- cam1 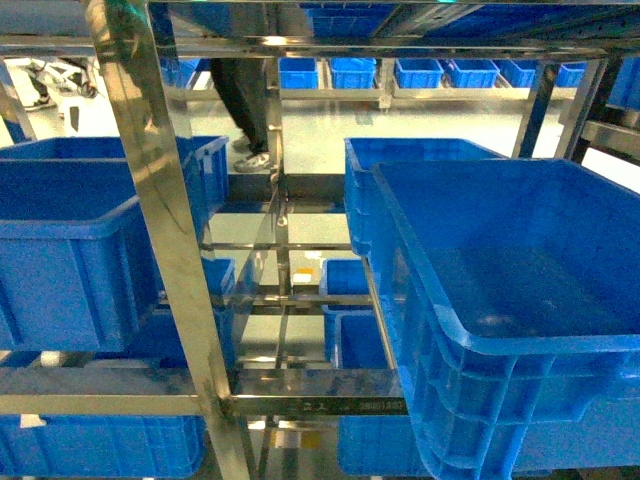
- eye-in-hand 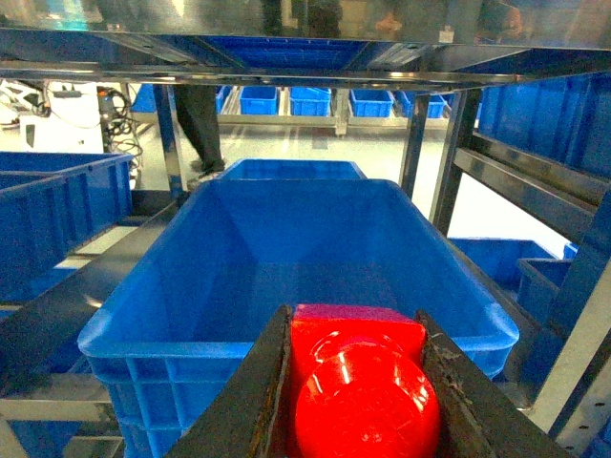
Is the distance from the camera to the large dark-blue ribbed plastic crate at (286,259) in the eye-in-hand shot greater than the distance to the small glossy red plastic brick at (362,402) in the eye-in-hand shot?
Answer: yes
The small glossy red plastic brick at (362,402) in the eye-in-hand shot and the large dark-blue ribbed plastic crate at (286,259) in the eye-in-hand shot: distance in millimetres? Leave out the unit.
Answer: 654
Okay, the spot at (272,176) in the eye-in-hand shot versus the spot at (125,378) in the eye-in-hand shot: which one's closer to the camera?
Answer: spot at (125,378) in the eye-in-hand shot
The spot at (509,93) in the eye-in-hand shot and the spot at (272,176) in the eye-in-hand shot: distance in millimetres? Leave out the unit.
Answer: 631
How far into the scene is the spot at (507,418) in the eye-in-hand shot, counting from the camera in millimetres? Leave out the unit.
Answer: 64
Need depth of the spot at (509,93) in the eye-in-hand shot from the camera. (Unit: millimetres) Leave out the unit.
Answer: 854
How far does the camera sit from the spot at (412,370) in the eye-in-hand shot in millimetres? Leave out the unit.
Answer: 72
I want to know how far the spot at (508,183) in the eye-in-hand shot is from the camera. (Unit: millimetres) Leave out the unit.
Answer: 785
